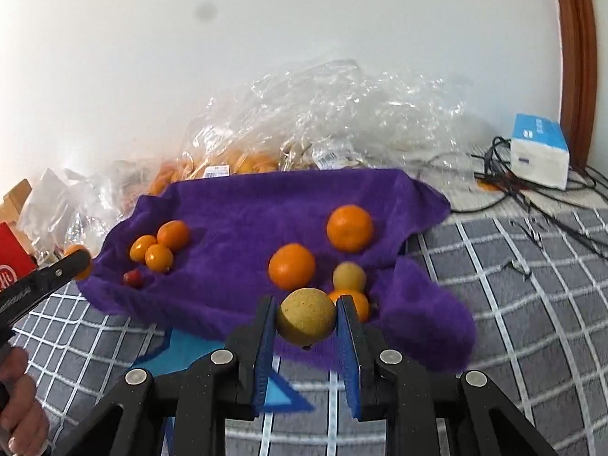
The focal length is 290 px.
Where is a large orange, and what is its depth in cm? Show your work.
Pixel: (350, 230)
Edge pixels: (350, 204), (350, 252)
Apparent size = 252 − 204 = 48 px
Physical size ≈ 4.2 cm
Depth = focal length × physical size / apparent size = 290 × 4.2 / 48 = 25.4 cm
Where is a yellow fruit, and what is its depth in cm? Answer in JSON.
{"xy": [306, 315], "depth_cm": 10.7}
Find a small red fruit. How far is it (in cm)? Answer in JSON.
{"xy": [132, 278], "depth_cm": 26.6}
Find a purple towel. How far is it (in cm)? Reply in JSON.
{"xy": [240, 219], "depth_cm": 34.3}
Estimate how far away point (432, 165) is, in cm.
34.4
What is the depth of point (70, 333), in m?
0.238
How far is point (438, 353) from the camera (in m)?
0.154
